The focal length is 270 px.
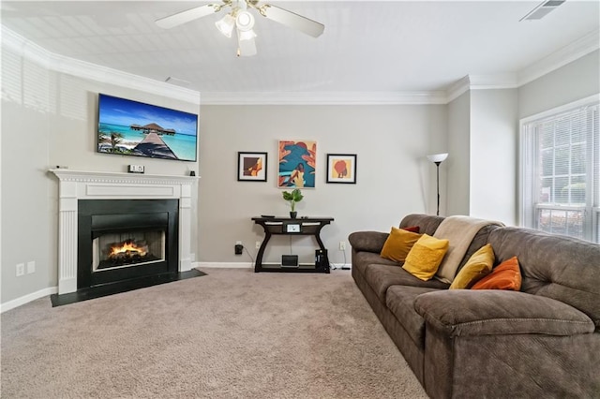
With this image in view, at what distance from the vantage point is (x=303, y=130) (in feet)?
13.4

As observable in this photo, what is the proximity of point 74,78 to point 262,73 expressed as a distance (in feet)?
7.19

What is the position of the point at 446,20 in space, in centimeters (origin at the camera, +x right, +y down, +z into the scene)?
(128, -156, 231)

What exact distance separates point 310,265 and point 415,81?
9.80ft

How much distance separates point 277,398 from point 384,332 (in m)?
1.07

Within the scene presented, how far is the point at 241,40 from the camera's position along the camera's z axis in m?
1.89

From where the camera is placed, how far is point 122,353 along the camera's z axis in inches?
72.6

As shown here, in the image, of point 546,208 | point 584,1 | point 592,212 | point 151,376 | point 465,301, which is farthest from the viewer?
point 546,208

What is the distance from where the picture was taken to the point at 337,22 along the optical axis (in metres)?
2.36

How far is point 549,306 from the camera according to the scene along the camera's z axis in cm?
124

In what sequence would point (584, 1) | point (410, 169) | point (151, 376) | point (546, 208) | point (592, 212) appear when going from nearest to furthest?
point (151, 376) → point (584, 1) → point (592, 212) → point (546, 208) → point (410, 169)

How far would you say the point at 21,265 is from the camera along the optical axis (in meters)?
2.71

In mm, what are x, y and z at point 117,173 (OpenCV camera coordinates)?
(-2222, -314, 3242)

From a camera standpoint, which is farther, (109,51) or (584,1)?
(109,51)

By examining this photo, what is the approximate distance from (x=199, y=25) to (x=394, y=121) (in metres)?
2.88

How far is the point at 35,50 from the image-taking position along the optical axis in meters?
2.78

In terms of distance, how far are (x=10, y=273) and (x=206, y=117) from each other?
2859mm

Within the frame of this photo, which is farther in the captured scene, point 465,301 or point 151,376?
point 151,376

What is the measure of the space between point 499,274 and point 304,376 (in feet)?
4.33

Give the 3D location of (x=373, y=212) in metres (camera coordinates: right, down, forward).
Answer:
(1.12, 0.19, 4.06)

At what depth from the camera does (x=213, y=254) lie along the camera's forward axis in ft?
13.4

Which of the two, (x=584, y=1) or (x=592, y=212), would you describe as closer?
(x=584, y=1)

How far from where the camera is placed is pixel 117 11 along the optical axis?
2.26 meters
